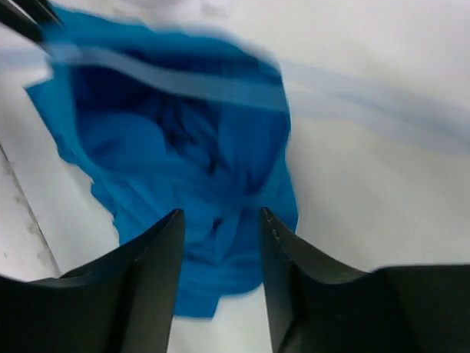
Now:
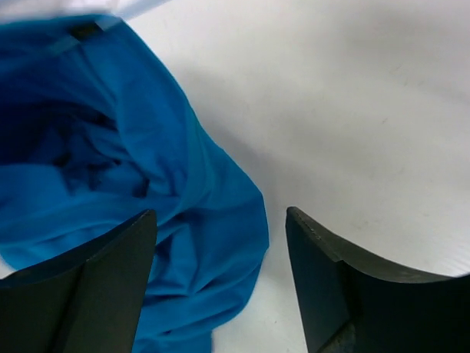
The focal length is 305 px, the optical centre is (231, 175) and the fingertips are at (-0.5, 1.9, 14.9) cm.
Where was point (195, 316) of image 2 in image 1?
[215, 281]
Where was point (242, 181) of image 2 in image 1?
[290, 198]
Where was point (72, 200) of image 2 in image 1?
[168, 159]
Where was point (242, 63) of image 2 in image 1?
[314, 109]
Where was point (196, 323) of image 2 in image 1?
[213, 288]
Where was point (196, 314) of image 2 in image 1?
[217, 281]
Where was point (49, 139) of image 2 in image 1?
[153, 100]
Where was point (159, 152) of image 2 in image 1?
[238, 153]
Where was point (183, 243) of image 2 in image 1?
[229, 226]
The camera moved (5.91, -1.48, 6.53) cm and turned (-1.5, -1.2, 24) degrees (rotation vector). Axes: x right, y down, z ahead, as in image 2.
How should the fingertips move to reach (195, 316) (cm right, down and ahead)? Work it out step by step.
Match in image 1: (215, 281)
Lens distortion: small
With the camera's turn undone = (215, 281) rotated by (1.5, 1.2, -24) degrees = (264, 268)
Shift in x = 264 - 195 = 69 px
Pixels from centre = 264 - 231 = 33 px
Depth = (focal length × move right - pixels from centre × move ahead) / shift = (305 × 5.91 - 33 × 6.53) / 69 = (1802.55 - 215.49) / 69 = 1587.06 / 69 = 23.0 cm
Right of the camera = (x - centre x) × depth / focal length = (195 - 231) × 23.0 / 305 = -2.7 cm
Down from the camera = (y - centre y) × depth / focal length = (316 - 175) × 23.0 / 305 = 10.6 cm
From the fingertips = (right, down, depth) - fingertips = (-2.7, 10.6, 23.0) - (-0.5, 1.9, 14.9) = (-2.2, 8.7, 8.1) cm
Between the fingers? no
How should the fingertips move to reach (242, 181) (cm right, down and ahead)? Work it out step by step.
Match in image 1: (290, 198)
Lens distortion: small
With the camera's turn undone = (290, 198) rotated by (1.5, 1.2, -24) degrees = (299, 163)
Shift in x = 299 - 242 = 57 px
Pixels from centre = 299 - 231 = 68 px
Depth = (focal length × move right - pixels from centre × move ahead) / shift = (305 × 5.91 - 68 × 6.53) / 57 = (1802.55 - 444.04) / 57 = 1358.51 / 57 = 23.8 cm
Right of the camera = (x - centre x) × depth / focal length = (242 - 231) × 23.8 / 305 = 0.9 cm
Down from the camera = (y - centre y) × depth / focal length = (181 - 175) × 23.8 / 305 = 0.5 cm
From the fingertips = (right, down, depth) - fingertips = (0.9, 0.5, 23.8) - (-0.5, 1.9, 14.9) = (1.4, -1.4, 8.9) cm
Between the fingers? no
